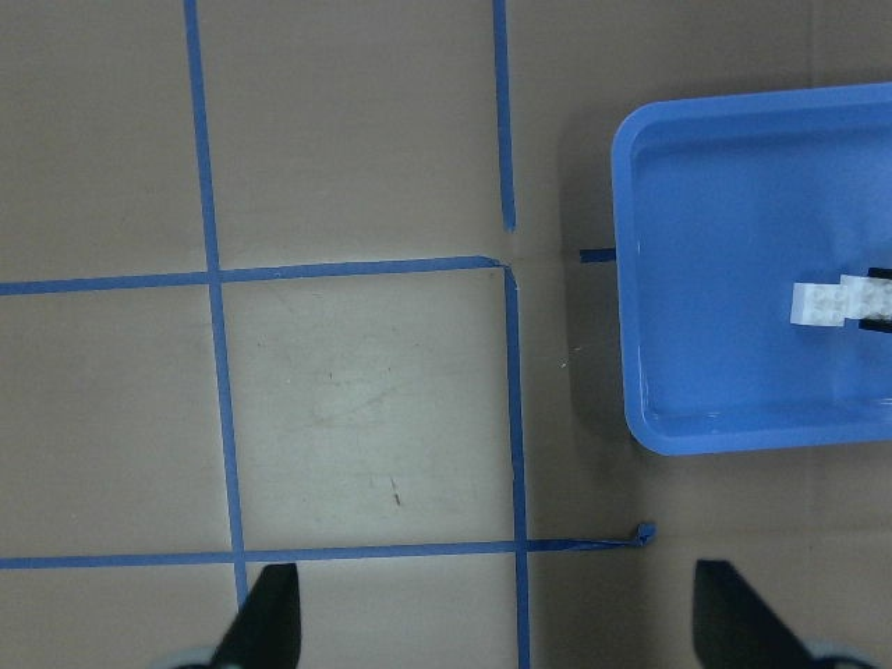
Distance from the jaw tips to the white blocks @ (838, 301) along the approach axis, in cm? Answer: About 34.4 centimeters.
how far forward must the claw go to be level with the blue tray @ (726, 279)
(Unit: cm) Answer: Approx. 36.6 centimeters.
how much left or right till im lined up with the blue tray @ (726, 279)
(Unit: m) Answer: 0.206 meters right or so.
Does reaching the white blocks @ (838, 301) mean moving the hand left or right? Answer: For the white blocks @ (838, 301), it's right.
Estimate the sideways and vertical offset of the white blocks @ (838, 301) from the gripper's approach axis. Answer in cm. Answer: Move 28.3 centimeters right and 4.6 centimeters up.
